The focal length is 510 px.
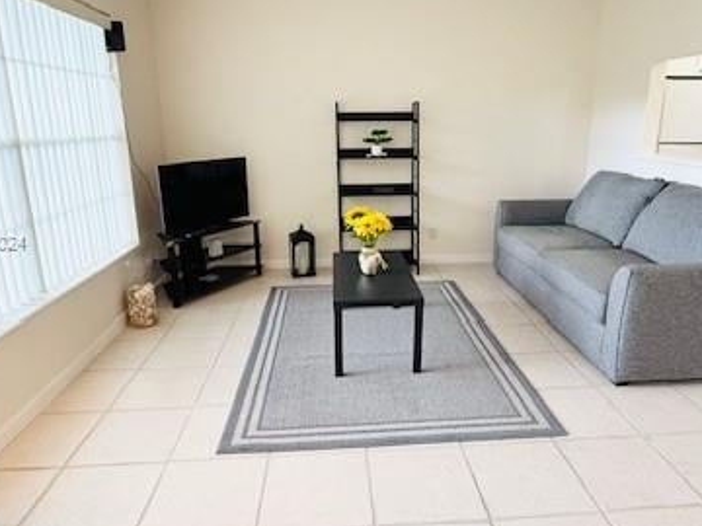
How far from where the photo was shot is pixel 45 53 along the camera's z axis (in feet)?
8.91

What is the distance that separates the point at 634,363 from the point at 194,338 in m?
2.57

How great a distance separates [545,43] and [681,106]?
125 centimetres

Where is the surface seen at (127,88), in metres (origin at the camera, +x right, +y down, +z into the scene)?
(-1.57, -1.25, 3.67)

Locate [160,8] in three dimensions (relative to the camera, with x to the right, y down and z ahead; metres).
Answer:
(-1.54, -2.11, 4.21)

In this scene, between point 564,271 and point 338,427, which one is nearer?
point 338,427

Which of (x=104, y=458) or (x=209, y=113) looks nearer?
(x=104, y=458)

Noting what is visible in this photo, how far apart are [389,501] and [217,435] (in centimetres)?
84

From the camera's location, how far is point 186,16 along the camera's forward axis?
4.23 metres

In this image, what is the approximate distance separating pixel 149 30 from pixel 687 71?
438 centimetres

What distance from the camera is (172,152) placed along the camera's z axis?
4.54 metres

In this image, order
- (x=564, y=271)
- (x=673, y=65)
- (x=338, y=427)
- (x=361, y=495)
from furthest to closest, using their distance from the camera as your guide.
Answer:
(x=673, y=65) > (x=564, y=271) > (x=338, y=427) > (x=361, y=495)

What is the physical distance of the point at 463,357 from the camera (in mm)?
2935

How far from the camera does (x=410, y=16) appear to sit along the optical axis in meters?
4.28

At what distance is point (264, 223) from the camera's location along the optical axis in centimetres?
472

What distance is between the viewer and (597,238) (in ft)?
12.3

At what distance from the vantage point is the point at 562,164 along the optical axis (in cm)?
469

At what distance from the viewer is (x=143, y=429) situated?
2364mm

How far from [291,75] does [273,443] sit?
3.24 m

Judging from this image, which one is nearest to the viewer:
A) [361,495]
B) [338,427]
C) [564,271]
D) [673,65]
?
[361,495]

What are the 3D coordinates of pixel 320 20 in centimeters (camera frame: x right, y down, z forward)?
(-24, -207, 427)

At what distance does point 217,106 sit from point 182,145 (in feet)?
1.52
